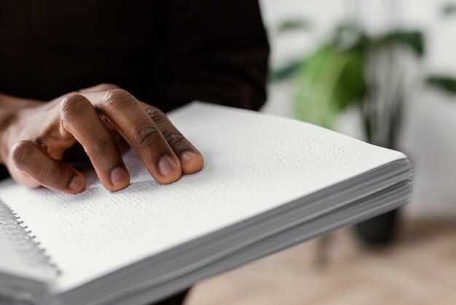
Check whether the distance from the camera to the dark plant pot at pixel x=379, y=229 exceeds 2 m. Yep
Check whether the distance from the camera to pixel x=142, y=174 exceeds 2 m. Nope
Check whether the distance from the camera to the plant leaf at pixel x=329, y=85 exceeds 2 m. Yep
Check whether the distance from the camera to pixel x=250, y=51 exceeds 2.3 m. Nope
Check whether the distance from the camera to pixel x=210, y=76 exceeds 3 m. Nope
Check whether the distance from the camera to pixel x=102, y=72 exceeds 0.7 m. Yep
